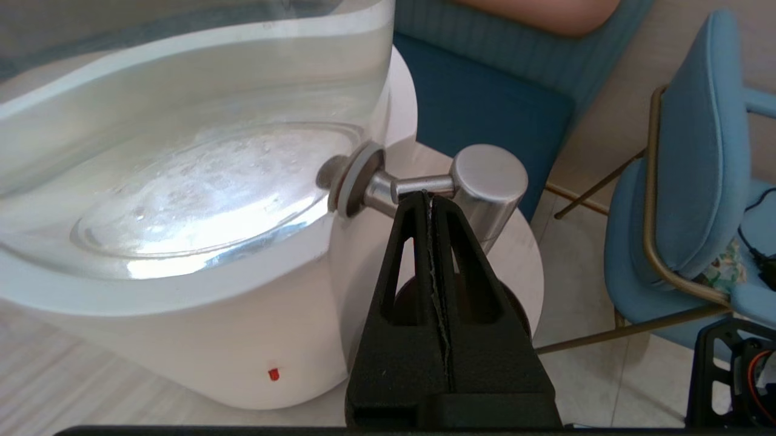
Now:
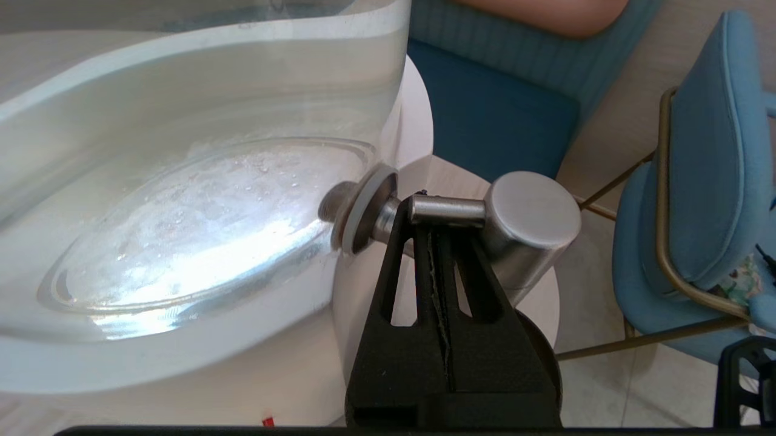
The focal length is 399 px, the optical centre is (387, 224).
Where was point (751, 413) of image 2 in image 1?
[723, 391]
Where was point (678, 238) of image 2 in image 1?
[663, 229]
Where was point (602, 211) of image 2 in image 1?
[596, 207]
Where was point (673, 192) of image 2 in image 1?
[661, 186]
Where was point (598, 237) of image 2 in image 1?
[593, 232]
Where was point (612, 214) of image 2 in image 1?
[604, 209]
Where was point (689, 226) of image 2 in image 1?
[674, 217]
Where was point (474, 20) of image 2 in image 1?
[471, 18]
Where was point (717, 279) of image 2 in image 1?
[700, 268]
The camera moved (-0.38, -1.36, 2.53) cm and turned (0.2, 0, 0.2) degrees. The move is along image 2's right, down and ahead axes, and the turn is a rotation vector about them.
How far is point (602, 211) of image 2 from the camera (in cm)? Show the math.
In image 1: (596, 207)
Lens distortion: small
Corrected for the turn = (596, 207) rotated by (-0.2, 0, -0.2) degrees = (596, 208)
Disparity in x = 596 - 602 = -6 px, too small to triangulate
Depth ≈ 135.9 cm
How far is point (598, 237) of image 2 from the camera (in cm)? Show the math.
In image 1: (593, 232)
Lens distortion: small
Corrected for the turn = (593, 232) rotated by (-0.2, 0, -0.2) degrees = (593, 233)
Disparity in x = 593 - 598 = -5 px, too small to triangulate
Depth ≈ 132.9 cm
